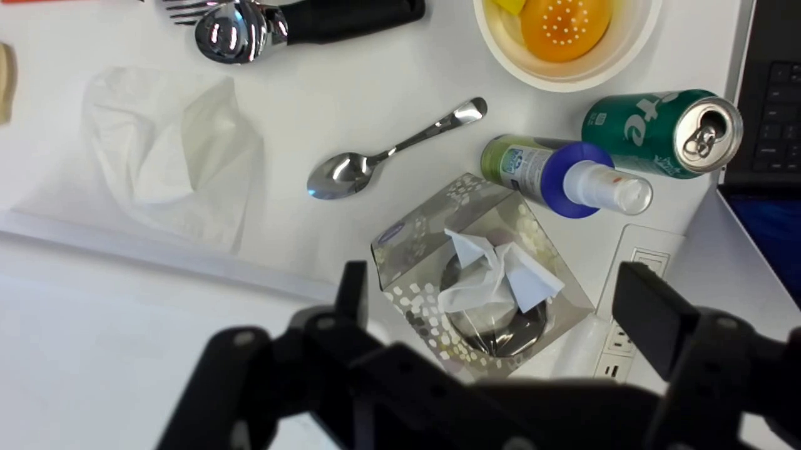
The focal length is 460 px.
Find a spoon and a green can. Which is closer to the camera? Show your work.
Spoon: at (350, 174), depth: about 40.8 cm
Green can: at (663, 132), depth: about 32.9 cm
Compare the depths: 32.9 < 40.8
Answer: green can
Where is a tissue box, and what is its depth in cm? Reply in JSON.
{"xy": [489, 282], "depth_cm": 28.6}
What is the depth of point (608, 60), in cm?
37.6
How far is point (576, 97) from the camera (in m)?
0.43
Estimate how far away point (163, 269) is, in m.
0.29
